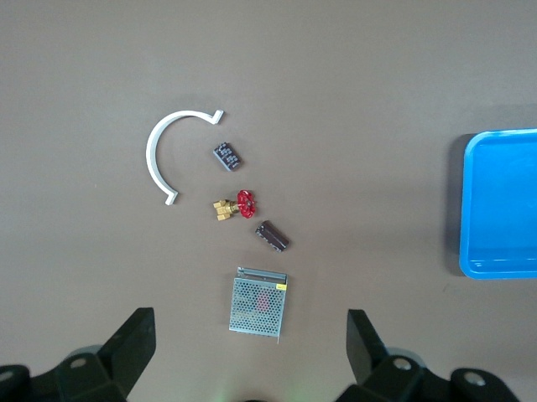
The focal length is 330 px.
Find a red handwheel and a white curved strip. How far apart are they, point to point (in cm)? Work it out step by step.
Red handwheel: at (245, 197), depth ≈ 57.5 cm
White curved strip: at (161, 126), depth ≈ 58.5 cm
Gap in the image plane ≈ 19.9 cm
Depth gap = 58.5 - 57.5 = 1.0 cm
Distance = sqrt(gap in the image plane^2 + depth gap^2) = sqrt(19.9^2 + 1.0^2) = 19.9 cm
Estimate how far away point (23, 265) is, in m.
0.668
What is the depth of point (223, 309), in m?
0.659
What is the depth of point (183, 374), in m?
0.691
